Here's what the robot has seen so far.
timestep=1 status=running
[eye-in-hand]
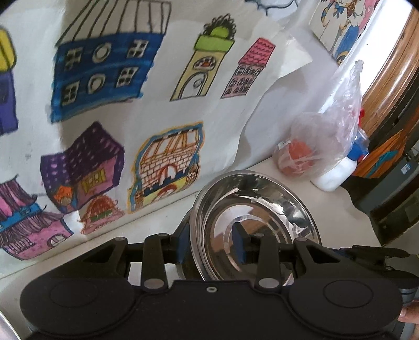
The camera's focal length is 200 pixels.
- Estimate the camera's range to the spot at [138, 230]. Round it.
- ~20 cm
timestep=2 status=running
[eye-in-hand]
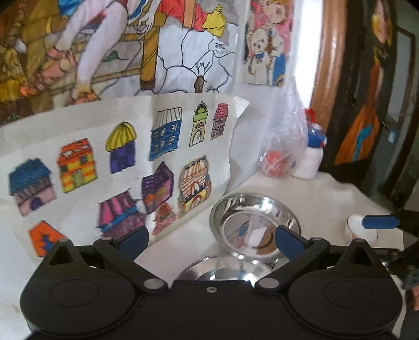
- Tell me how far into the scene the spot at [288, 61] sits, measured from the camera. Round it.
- ~43 cm
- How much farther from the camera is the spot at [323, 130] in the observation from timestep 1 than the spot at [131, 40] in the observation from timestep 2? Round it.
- 14 cm
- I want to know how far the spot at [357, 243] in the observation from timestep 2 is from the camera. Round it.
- ~7 cm
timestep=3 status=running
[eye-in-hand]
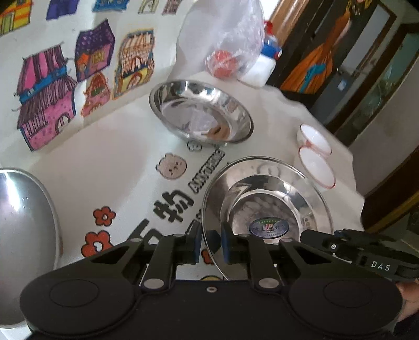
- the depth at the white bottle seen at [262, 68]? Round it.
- ~43 cm
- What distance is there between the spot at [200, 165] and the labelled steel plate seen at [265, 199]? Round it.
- ~9 cm
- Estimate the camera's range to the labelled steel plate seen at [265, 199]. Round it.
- ~19 cm
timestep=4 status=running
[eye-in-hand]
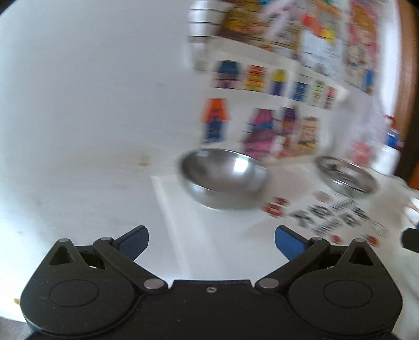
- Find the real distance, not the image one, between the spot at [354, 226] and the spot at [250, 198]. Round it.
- ~20 cm
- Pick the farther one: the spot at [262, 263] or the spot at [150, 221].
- the spot at [150, 221]
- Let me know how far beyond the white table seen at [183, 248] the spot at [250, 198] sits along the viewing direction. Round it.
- ~5 cm
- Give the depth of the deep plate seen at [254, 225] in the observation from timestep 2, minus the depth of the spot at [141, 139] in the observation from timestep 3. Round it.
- 11 cm
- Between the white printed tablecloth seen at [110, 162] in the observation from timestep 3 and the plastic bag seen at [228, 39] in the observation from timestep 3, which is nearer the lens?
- the white printed tablecloth
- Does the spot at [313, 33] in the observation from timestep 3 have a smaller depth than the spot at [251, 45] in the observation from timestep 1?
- no
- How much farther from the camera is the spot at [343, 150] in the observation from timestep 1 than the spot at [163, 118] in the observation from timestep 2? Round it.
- 6 cm
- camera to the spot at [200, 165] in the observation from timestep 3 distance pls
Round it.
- ~24 cm
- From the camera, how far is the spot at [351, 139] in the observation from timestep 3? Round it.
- ~189 cm
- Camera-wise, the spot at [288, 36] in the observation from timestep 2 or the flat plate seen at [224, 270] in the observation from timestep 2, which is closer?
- the flat plate seen at [224, 270] in the observation from timestep 2
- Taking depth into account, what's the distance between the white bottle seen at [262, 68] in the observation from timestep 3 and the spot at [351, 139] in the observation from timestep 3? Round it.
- ~216 cm
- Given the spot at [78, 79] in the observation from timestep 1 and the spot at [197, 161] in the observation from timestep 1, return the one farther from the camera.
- the spot at [197, 161] in the observation from timestep 1
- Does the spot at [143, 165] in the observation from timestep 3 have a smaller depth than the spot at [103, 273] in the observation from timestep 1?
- no
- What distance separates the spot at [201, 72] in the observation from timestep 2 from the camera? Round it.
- ~23 cm
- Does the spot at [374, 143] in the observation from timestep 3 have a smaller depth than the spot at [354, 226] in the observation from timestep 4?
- no
